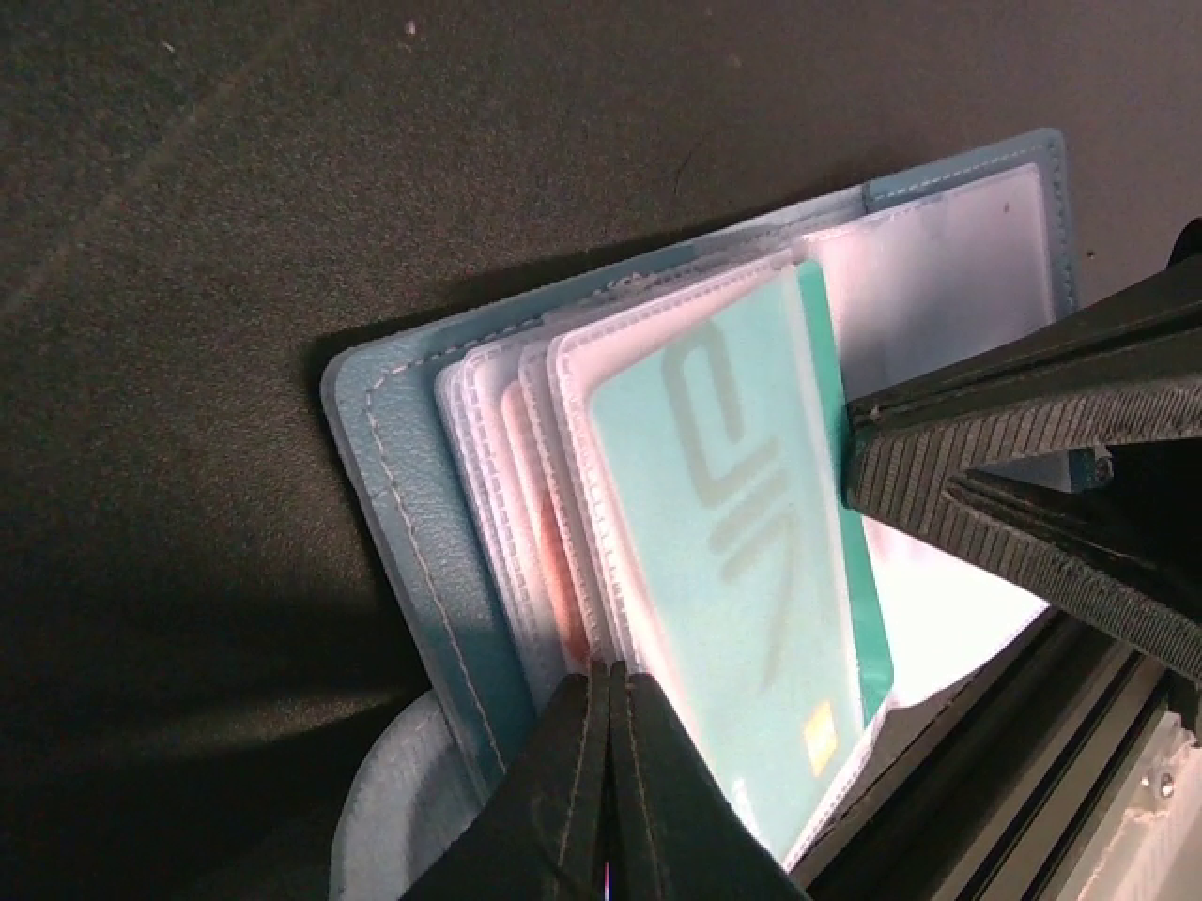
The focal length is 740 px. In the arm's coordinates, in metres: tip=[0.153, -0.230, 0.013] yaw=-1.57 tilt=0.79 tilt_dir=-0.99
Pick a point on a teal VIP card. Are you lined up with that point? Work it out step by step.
Teal VIP card: pixel (748, 609)
Where the gripper would land if lowered vertically: (559, 688)
Offset right in the picture ≈ 0.024 m
Offset up in the picture ≈ 0.010 m
Picture right, in the arm's axes = (cos(yaw), sin(yaw)) = (cos(-1.57), sin(-1.57)) = (0.001, -1.000)
Picture up, in the arm's axes = (-sin(yaw), cos(yaw)) = (1.000, 0.001)
Move = offset right * picture right + offset up * picture up = 0.024 * (0.001, -1.000) + 0.010 * (1.000, 0.001) = (0.010, -0.024) m
New position = tip + move = (0.153, -0.230) + (0.010, -0.024) = (0.163, -0.254) m
Length of the move = sqrt(0.010^2 + (-0.024)^2) = 0.026 m
Lined up (within 0.02 m)? 0.026 >= 0.02, so no
